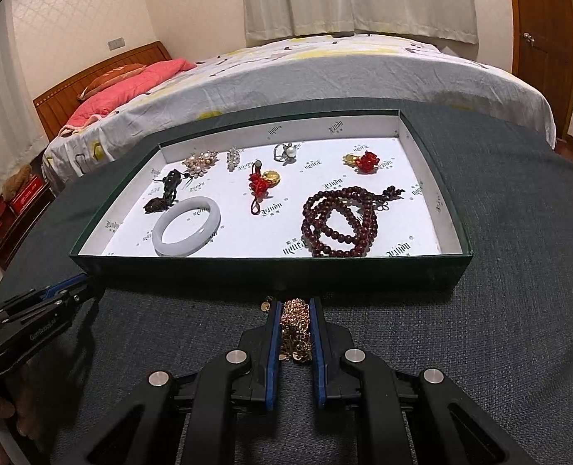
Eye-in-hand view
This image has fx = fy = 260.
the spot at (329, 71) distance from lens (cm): 44.3
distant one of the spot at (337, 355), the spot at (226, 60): spot at (226, 60)
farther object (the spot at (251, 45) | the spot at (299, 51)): spot at (251, 45)
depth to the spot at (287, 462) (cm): 8.6
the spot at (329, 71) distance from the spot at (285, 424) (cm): 55.6
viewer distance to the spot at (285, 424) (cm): 10.1
